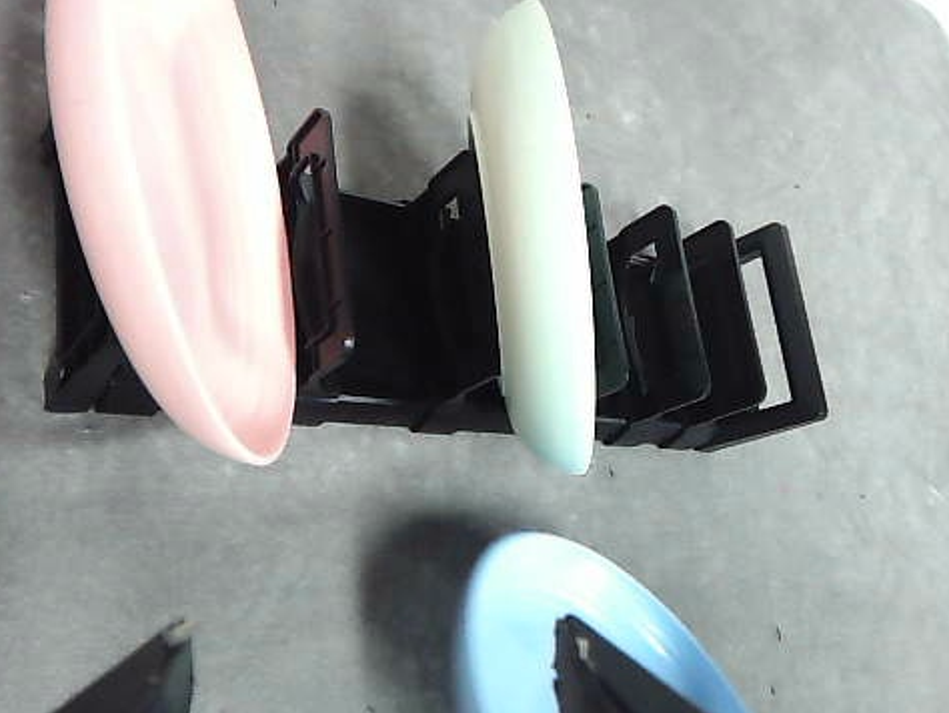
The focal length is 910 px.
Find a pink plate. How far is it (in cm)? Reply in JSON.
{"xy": [167, 157], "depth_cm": 30.3}
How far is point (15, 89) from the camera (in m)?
0.383
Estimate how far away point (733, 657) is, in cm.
52.3
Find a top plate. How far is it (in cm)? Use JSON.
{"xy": [523, 123], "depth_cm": 31.7}
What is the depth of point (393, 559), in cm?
41.9
